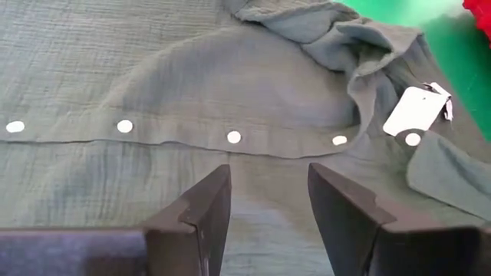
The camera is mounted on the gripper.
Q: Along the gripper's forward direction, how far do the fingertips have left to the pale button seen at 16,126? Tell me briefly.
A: Something like 12 cm.
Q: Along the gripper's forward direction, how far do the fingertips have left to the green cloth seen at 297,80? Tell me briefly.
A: Something like 16 cm.
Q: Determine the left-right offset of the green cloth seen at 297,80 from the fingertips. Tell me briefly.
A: Estimate: 4 cm right.
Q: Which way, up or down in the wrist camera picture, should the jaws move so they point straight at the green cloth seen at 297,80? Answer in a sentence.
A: Move up in the image.
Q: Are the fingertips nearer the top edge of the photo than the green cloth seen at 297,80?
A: No.
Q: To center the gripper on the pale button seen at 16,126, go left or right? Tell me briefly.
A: Left, that's it.
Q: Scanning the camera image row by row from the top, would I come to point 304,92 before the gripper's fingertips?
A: Yes.
